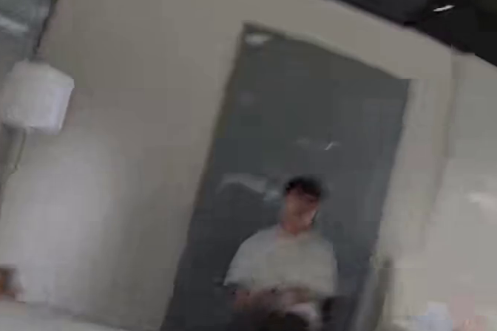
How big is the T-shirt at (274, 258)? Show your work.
True size ~ 50.0 cm
Opposite edges: (234, 255), (335, 265)
Size in pixels = sqrt((335 - 234)**2 + (265 - 255)**2) = 101 px
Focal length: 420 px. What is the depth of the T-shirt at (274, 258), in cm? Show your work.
Distance from the camera = focal length * true size / size in pixels = 420 * 50.0 / 101 = 207.9 cm
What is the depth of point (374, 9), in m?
2.869
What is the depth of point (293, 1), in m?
2.924
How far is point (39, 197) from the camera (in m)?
2.676
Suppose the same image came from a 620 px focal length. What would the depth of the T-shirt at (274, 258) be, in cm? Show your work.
Distance from the camera = focal length * true size / size in pixels = 620 * 50.0 / 101 = 306.9 cm
